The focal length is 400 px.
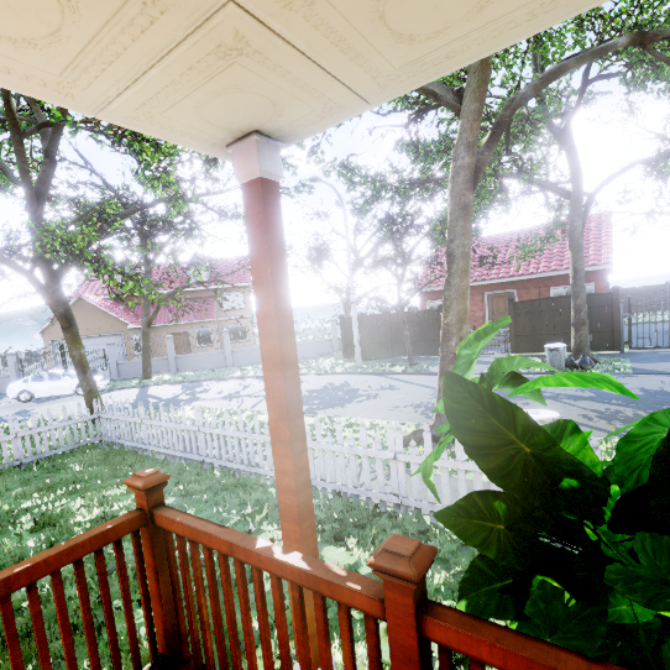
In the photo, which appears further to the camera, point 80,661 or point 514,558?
point 80,661

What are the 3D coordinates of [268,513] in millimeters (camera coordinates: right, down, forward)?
(-876, 2349, 4999)

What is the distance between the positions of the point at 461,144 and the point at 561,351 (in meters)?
9.53

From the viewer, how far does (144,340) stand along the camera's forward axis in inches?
895

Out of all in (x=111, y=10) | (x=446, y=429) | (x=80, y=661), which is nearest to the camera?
(x=111, y=10)

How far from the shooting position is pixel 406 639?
3.38 ft

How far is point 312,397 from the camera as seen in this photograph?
1380 cm

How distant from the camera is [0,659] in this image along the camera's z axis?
2.82 metres

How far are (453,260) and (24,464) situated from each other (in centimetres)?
983

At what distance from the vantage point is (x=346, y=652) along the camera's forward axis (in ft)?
3.90

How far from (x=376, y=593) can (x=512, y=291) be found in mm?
24859

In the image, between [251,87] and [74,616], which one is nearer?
[251,87]

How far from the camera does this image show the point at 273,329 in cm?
237

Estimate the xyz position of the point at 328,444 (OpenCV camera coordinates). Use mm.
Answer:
(-111, 1568, 5524)

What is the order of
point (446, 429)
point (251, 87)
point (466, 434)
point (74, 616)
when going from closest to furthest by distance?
point (466, 434) < point (251, 87) < point (446, 429) < point (74, 616)

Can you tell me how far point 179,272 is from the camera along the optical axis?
122 feet

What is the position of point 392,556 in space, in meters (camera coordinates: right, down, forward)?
(0.15, 0.59, 1.03)

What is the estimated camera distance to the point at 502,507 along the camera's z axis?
1.29 m

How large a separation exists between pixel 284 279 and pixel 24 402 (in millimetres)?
23226

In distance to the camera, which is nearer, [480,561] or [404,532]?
[480,561]

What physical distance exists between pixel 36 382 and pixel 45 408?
364 cm

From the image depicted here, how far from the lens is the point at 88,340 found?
93.5 feet

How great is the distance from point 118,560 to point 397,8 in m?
2.46
